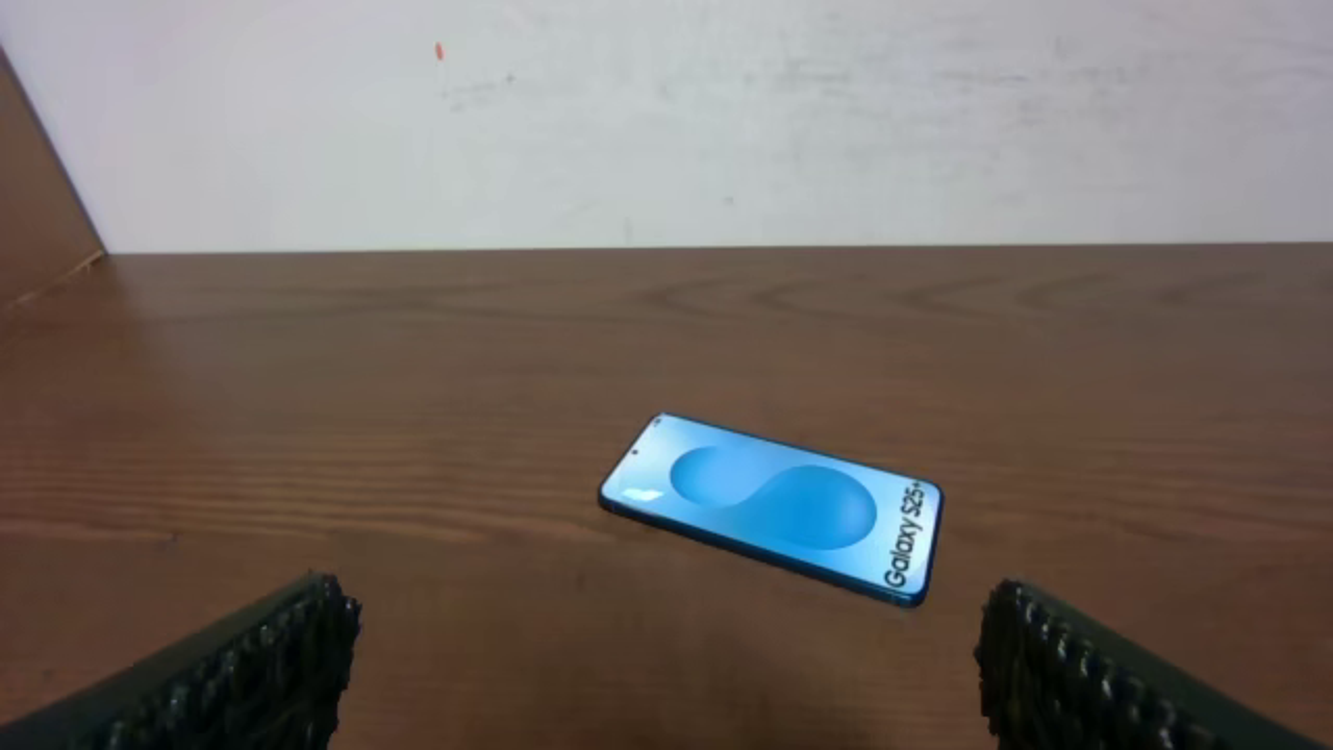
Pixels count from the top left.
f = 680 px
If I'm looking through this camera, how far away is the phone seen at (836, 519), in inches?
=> about 12.4 in
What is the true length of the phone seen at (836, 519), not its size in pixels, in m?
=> about 0.156 m
